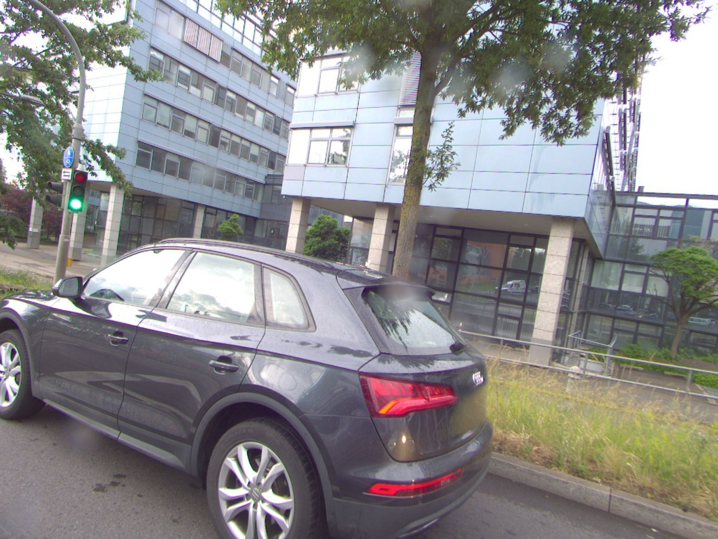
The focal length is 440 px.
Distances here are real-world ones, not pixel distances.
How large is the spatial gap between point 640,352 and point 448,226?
11.9 metres

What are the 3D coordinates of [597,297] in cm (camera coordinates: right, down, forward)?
(1508, 175, 2900)

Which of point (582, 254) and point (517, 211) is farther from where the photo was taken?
point (582, 254)

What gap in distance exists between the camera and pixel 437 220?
75.2 feet

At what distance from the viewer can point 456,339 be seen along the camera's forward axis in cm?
279

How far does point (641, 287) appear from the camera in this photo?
1103 inches

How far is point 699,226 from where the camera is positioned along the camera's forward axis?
2673 cm

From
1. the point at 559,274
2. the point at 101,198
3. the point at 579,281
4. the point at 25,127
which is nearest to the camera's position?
the point at 25,127

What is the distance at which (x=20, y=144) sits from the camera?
1361cm

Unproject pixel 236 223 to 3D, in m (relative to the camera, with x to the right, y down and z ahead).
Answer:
(-10.38, -3.70, 37.05)

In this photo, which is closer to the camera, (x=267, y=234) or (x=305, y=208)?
(x=305, y=208)

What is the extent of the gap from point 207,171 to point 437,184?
1403 inches

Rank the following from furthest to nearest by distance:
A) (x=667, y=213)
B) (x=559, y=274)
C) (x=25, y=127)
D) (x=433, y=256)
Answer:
(x=667, y=213) → (x=433, y=256) → (x=559, y=274) → (x=25, y=127)

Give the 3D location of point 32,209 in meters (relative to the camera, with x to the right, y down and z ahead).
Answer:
(-29.31, -5.15, 38.30)

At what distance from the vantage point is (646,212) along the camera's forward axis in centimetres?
2809

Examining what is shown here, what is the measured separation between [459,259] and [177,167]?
28476 mm

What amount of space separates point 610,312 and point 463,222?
521 inches

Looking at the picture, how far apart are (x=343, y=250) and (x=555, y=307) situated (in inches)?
706

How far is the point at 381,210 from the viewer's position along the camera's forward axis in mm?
20456

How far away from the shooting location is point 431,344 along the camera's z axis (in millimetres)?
3128

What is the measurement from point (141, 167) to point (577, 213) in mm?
29697

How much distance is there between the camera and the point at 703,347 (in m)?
26.2
